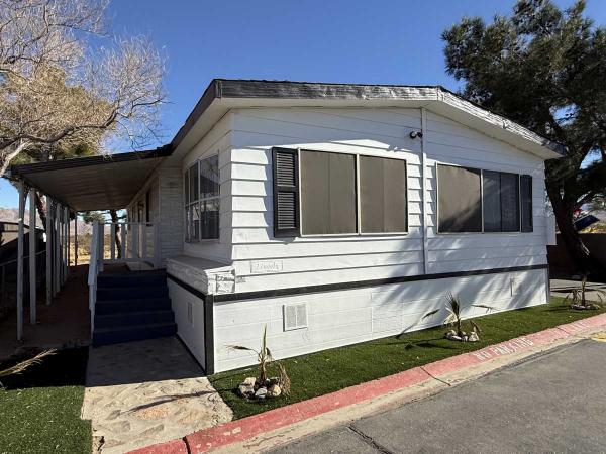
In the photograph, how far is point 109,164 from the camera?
7363 millimetres

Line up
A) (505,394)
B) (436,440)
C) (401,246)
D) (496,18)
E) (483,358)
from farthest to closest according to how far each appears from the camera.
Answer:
(496,18)
(401,246)
(483,358)
(505,394)
(436,440)

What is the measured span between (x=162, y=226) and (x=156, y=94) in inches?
143

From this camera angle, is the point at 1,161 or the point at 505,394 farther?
the point at 1,161

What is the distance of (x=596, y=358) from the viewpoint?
17.3ft

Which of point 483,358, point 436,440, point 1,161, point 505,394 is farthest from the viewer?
point 1,161

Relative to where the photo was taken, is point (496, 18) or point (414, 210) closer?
point (414, 210)

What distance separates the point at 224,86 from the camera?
473 cm

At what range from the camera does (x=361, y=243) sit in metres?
5.90

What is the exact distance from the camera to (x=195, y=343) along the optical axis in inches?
209

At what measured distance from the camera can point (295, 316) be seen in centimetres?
531

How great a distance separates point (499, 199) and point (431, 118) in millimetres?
2302

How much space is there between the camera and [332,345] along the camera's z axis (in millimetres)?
5586

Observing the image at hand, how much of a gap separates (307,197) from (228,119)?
142cm

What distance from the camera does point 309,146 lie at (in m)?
5.52

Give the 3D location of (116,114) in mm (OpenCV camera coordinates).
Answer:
(-4333, -2618, 9461)

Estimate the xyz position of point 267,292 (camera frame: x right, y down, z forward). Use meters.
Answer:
(-0.45, 0.82, 5.11)

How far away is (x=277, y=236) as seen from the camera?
5203 mm

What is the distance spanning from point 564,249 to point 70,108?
59.1ft

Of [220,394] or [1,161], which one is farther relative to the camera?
[1,161]

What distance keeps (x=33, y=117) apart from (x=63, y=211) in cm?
520

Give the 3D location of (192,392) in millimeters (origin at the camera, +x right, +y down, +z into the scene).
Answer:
(-1165, 1750, 4285)

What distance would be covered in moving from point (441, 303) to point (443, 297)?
108 mm
